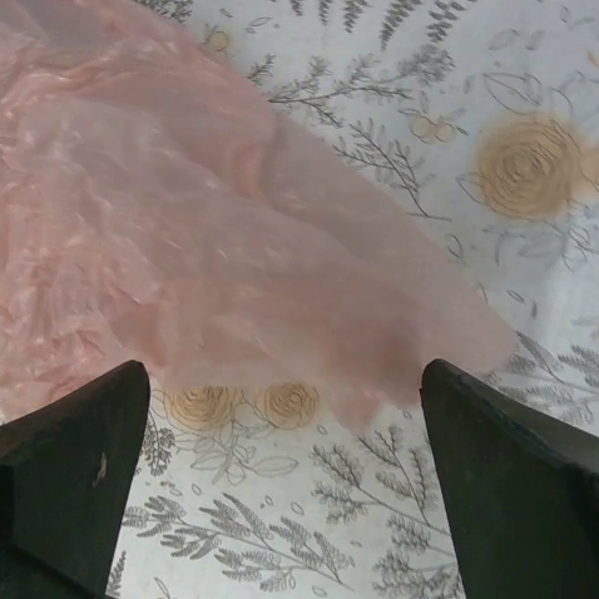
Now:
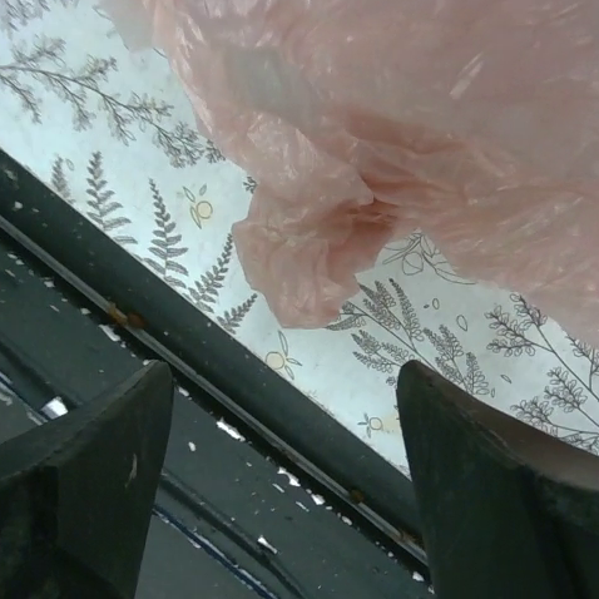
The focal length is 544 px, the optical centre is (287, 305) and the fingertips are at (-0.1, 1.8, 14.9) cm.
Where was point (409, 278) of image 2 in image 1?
[238, 488]
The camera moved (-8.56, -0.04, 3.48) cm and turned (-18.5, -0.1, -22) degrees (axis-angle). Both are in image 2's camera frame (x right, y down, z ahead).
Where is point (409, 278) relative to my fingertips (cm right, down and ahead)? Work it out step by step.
Same point in image 1: (238, 488)
Lens distortion: small
With the camera's turn undone = (238, 488) rotated by (18.5, 0.1, 22) degrees = (212, 280)
Disparity in x = 212 - 409 = -197 px
Pixels from centre = 212 - 287 = -75 px
Depth = (focal length · move right - pixels from centre · move ahead) / disparity = (544 · (-8.56) - (-75) · 3.48) / (-197) = (-4656.64 - (-261)) / (-197) = -4395.64 / (-197) = 22.3 cm
Right of the camera = (x - centre x) · depth / focal length = (409 - 287) · 22.3 / 544 = 5.0 cm
Down from the camera = (y - centre y) · depth / focal length = (278 - 305) · 22.3 / 544 = -1.1 cm
Offset = (right, down, depth) - fingertips = (5.0, -1.1, 22.3) - (-0.1, 1.8, 14.9) = (5.1, -2.9, 7.4) cm
If I closed now, would that point be between the fingertips? no
